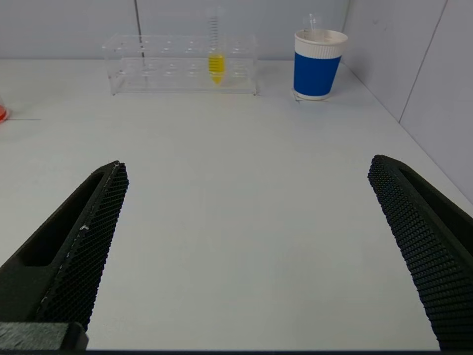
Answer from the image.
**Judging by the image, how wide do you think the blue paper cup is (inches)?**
about 2.5 inches

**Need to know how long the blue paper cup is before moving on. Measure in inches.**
about 4.3 inches

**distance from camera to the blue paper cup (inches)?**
about 17.6 inches

